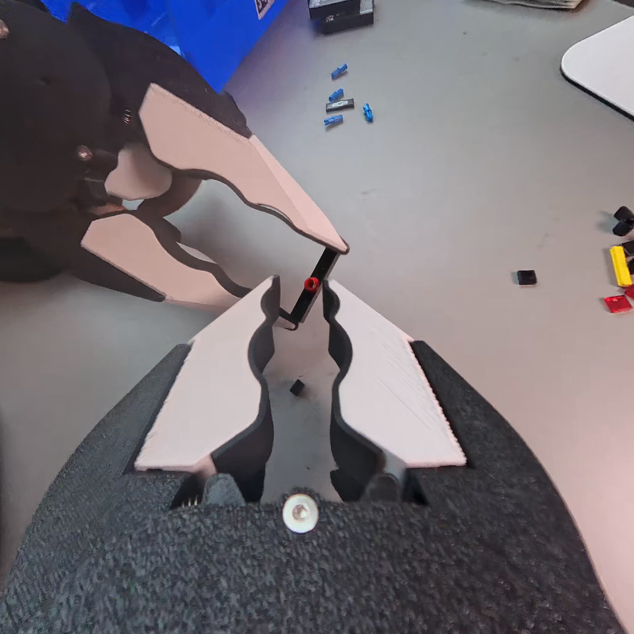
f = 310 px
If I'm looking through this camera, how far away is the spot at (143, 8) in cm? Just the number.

38.9

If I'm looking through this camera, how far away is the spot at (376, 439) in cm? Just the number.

6.9

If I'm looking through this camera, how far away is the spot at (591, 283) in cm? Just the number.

17.2

